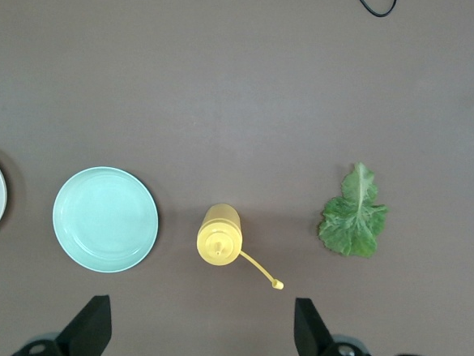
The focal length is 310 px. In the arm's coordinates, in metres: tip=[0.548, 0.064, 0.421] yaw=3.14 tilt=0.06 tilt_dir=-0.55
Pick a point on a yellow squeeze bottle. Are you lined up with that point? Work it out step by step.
Yellow squeeze bottle: at (219, 235)
Where the gripper would land: (229, 207)
Error right in the image ≈ -0.010 m
Error up in the image ≈ -0.020 m
Image right, in the arm's axes = (cos(yaw), sin(yaw)) = (cos(3.14), sin(3.14)) = (-1.000, 0.002)
Image up, in the arm's axes = (-sin(yaw), cos(yaw)) = (-0.002, -1.000)
Move = error right · image right + error up · image up = -0.010 · (-1.000, 0.002) + (-0.020) · (-0.002, -1.000) = (0.010, 0.020) m
Goal = tip + move = (0.548, 0.064) + (0.010, 0.020) = (0.558, 0.084) m
Length of the move = √(0.010² + 0.020²) = 0.022 m
Lined up (within 0.02 m)? 0.022 ≥ 0.02, so no
